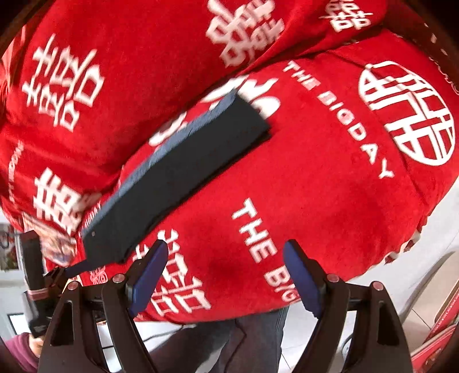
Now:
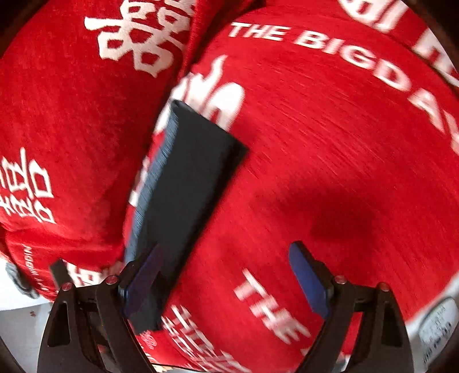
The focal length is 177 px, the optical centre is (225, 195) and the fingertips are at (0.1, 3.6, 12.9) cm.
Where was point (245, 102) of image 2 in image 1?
[278, 111]
